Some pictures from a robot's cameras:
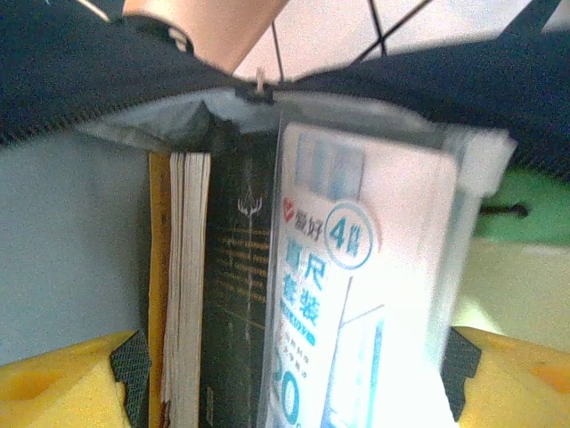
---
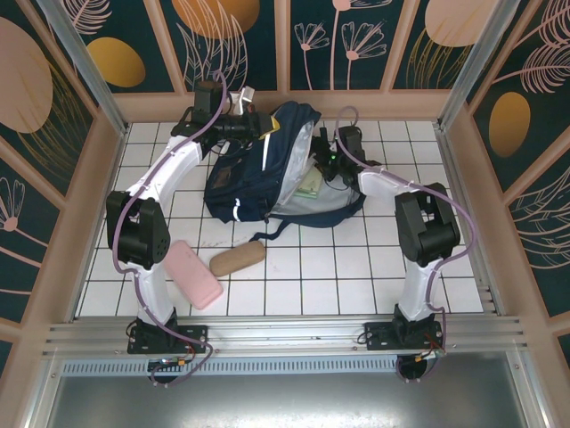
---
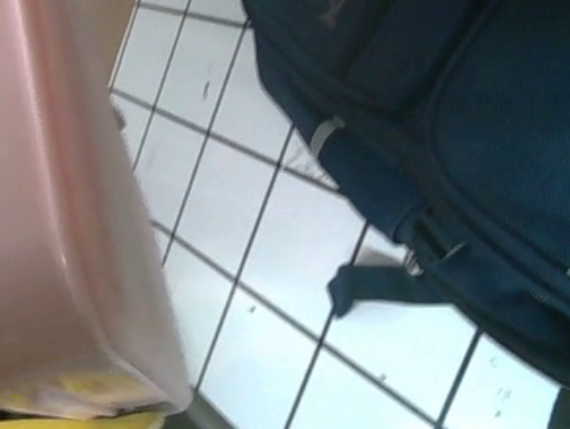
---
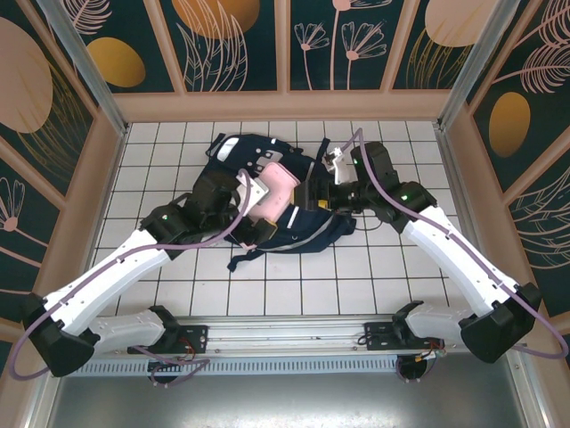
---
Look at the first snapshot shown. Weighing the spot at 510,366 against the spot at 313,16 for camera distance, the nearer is the spot at 510,366.
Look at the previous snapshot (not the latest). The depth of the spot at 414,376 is 0.385 metres.
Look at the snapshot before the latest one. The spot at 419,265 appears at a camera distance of 0.352 metres.
